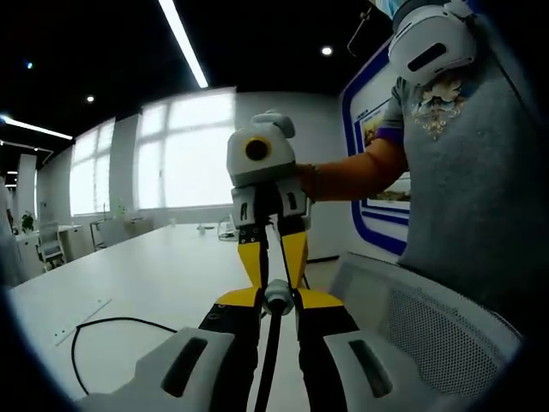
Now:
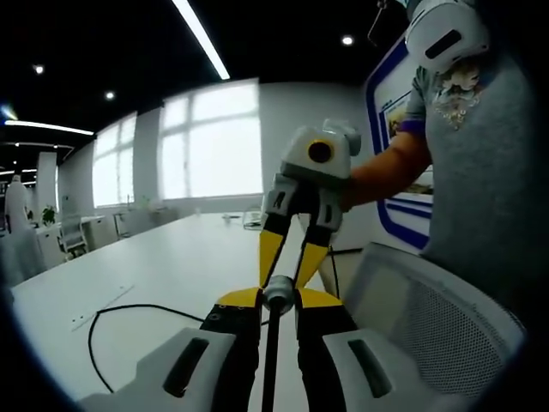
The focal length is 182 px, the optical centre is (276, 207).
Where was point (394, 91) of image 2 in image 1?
[371, 100]
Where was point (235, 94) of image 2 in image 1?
[212, 103]
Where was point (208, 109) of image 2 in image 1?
[185, 117]
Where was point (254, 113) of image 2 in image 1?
[230, 123]
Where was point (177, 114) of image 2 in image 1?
[154, 122]
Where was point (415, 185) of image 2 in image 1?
[390, 192]
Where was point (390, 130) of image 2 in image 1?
[365, 140]
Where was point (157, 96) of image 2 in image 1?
[135, 102]
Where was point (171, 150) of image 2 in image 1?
[148, 158]
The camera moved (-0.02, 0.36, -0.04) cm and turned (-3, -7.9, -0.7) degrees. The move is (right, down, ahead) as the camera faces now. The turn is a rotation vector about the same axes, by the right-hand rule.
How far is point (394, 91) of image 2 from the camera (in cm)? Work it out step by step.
Match in image 1: (371, 100)
Lens distortion: too large to triangulate
Estimated depth ≈ 141.4 cm
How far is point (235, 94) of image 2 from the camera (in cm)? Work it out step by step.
Match in image 1: (212, 103)
Lens distortion: too large to triangulate
Estimated depth ≈ 249.2 cm
